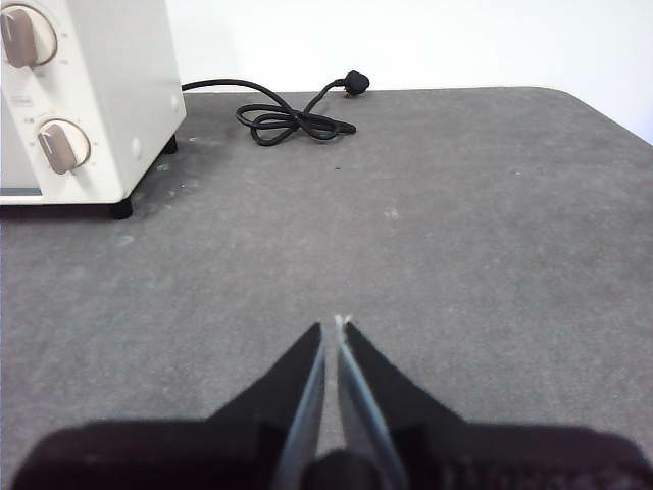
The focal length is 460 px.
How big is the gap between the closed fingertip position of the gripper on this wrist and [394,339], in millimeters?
161

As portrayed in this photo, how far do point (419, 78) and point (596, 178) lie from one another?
34.7cm

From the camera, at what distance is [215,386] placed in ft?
0.85

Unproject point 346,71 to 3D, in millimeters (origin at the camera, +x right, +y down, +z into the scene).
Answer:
(18, -266, 715)

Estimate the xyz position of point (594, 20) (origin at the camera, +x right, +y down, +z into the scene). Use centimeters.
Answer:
(38.4, -33.0, 68.2)

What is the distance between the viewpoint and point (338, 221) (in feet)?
1.32

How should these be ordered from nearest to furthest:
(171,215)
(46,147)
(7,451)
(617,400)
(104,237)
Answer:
1. (7,451)
2. (617,400)
3. (46,147)
4. (104,237)
5. (171,215)

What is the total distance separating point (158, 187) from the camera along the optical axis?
0.45 metres

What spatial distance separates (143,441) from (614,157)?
0.58 metres

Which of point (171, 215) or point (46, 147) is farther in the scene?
point (171, 215)

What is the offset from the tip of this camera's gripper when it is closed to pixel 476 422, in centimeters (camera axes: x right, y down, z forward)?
(7.4, 6.7, 10.6)

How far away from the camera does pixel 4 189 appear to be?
36.3 cm

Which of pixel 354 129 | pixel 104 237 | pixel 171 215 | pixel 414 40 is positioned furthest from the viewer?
pixel 414 40

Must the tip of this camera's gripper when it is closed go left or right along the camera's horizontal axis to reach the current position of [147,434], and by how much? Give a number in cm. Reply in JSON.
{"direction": "left", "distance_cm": 2.2}

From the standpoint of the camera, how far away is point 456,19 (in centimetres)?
67.6

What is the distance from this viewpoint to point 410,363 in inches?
10.66

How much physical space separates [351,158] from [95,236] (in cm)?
27.0

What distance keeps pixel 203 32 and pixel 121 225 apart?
397 mm

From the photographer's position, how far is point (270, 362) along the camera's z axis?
0.27 m

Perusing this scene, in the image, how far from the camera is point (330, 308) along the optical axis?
30.9 centimetres

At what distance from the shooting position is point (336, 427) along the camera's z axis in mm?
237

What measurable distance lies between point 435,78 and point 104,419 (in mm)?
663

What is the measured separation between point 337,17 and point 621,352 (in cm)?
57.7

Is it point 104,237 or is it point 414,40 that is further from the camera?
point 414,40

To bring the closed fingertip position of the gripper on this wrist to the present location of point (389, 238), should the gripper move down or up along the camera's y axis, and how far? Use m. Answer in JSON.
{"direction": "up", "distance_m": 0.030}

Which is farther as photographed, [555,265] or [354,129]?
[354,129]

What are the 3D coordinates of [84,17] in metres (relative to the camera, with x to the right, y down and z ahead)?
(-0.168, -0.151, 0.309)
